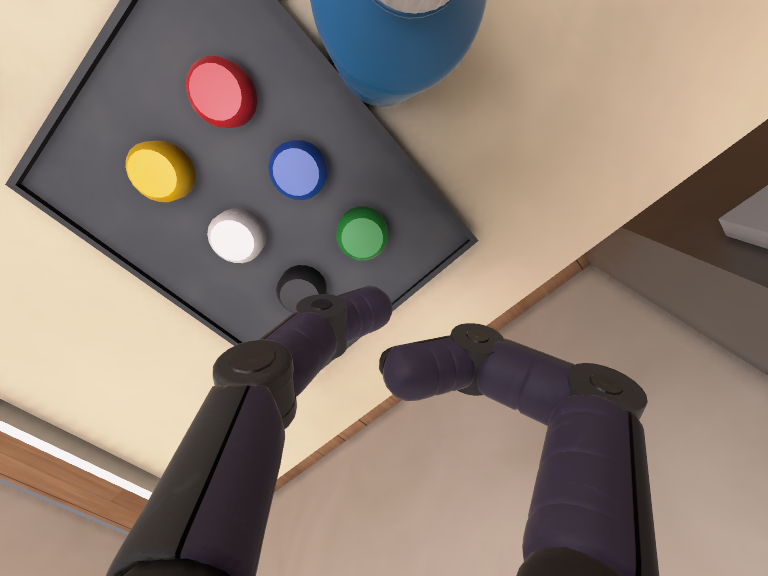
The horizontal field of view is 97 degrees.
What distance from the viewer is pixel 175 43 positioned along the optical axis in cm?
18.3

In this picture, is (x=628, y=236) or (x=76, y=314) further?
(x=628, y=236)

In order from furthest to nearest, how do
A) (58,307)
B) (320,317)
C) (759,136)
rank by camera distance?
1. (759,136)
2. (58,307)
3. (320,317)

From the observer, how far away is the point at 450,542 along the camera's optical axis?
2.867 feet

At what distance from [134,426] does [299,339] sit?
1.037 feet

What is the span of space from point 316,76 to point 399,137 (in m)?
0.06

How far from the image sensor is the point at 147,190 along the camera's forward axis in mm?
199

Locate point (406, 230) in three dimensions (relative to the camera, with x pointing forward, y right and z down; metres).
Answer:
(0.234, 0.015, -0.039)

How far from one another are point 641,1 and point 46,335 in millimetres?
460

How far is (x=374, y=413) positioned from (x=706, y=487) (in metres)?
1.04

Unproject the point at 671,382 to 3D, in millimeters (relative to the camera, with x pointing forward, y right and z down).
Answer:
(766, 644, 212)

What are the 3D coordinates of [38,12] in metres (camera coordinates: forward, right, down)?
(0.182, -0.184, -0.147)

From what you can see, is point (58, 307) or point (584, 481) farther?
point (58, 307)

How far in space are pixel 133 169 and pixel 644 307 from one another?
1132 mm

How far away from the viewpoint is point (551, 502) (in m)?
0.06

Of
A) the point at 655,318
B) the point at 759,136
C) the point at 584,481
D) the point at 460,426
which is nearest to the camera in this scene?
the point at 584,481

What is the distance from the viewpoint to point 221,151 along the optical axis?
0.678 feet

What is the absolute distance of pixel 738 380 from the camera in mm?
685

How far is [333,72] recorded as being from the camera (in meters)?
0.19

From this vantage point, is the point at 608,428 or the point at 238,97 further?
the point at 238,97

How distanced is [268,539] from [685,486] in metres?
1.46

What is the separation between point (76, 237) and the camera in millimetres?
235

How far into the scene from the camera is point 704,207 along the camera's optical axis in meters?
0.62
